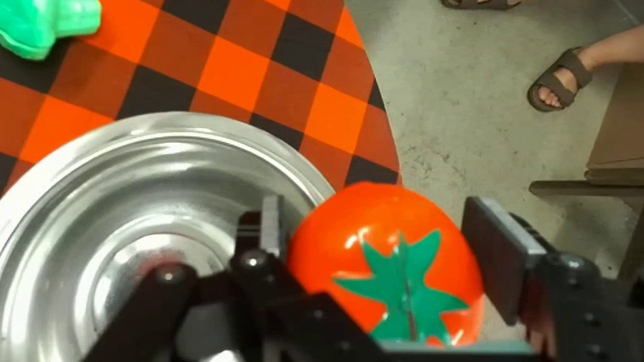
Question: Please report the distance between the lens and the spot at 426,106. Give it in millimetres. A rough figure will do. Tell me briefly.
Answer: Somewhere near 1330 millimeters.

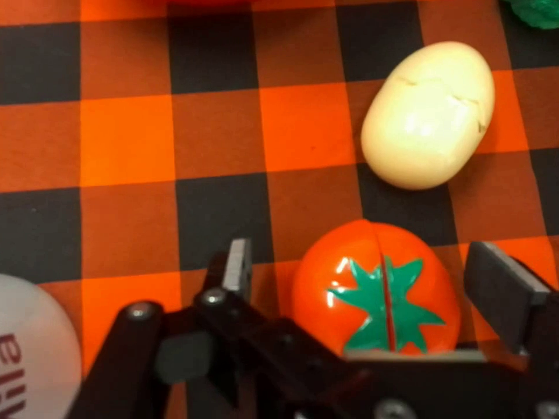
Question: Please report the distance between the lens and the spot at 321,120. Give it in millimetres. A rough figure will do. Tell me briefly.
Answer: Somewhere near 195 millimeters.

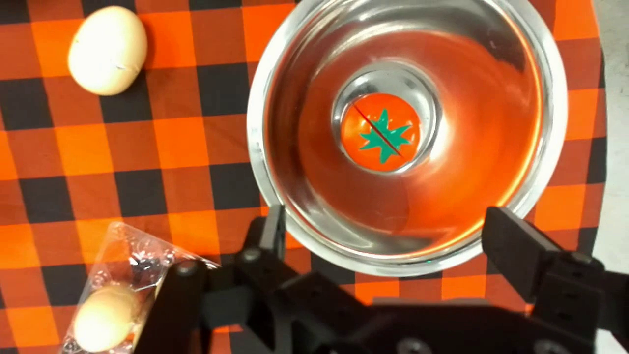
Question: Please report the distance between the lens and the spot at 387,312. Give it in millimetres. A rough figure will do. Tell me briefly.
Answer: Somewhere near 87 millimeters.

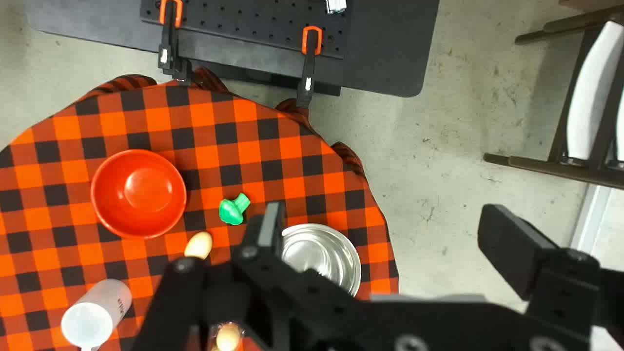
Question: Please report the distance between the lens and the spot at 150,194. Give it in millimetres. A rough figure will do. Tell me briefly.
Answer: Somewhere near 681 millimeters.

